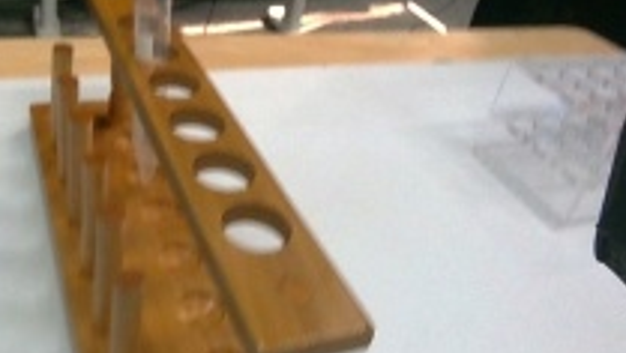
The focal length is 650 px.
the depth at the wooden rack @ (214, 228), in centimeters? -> 20.4 centimeters
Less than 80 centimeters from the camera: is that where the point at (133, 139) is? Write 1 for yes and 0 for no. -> 1
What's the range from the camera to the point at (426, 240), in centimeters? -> 36.6 centimeters
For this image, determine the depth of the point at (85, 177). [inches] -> 9.3 inches
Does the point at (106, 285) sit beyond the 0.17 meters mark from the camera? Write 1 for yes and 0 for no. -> 1
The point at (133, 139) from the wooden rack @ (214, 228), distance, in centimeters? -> 14.1 centimeters
